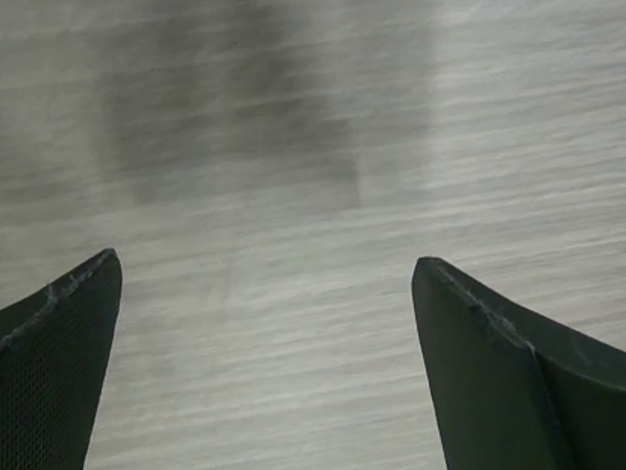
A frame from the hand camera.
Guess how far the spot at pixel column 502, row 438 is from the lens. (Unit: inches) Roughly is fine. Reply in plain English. From the viewpoint of this photo, the spot at pixel column 502, row 438 is 4 inches away.
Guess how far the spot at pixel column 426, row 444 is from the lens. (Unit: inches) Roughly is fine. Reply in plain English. From the viewpoint of this photo, the spot at pixel column 426, row 444 is 10 inches away.
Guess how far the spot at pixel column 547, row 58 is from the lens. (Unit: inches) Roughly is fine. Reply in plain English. From the viewpoint of this photo, the spot at pixel column 547, row 58 is 6 inches away.
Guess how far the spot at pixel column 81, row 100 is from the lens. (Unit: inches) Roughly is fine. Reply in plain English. From the viewpoint of this photo, the spot at pixel column 81, row 100 is 6 inches away.
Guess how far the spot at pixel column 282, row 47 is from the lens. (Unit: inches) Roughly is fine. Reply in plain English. From the viewpoint of this photo, the spot at pixel column 282, row 47 is 6 inches away.
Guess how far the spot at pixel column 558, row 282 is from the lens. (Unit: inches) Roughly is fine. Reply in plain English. From the viewpoint of this photo, the spot at pixel column 558, row 282 is 8 inches away.
